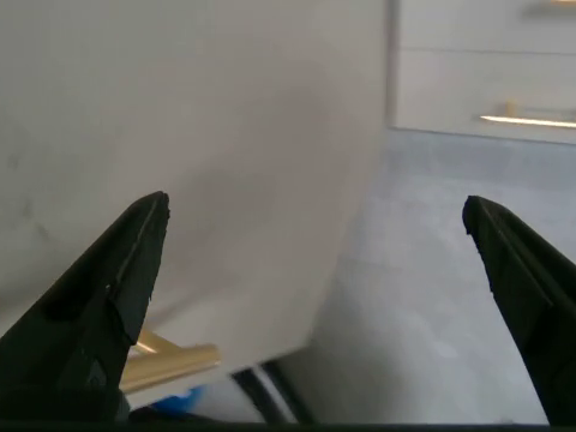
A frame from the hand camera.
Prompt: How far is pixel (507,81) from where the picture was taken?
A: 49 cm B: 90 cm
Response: A

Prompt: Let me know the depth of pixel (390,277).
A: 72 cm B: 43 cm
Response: A

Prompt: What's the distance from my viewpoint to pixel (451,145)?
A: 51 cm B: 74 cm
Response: B

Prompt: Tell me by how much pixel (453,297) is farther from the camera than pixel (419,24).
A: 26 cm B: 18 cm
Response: A

